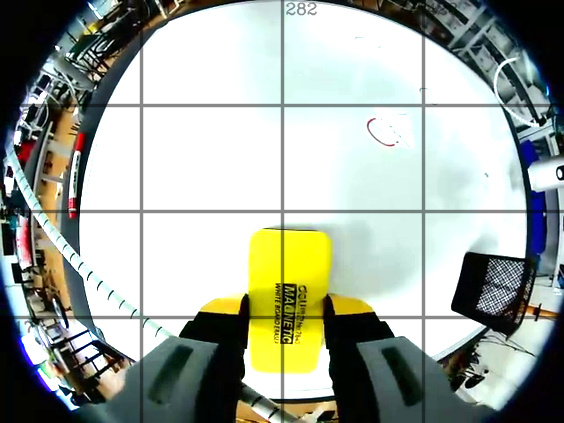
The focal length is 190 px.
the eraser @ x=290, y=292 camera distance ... 4.1 in
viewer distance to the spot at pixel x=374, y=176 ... 5.4 in
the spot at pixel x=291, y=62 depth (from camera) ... 5.6 in
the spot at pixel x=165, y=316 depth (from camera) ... 4.9 in
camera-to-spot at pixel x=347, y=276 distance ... 5.2 in
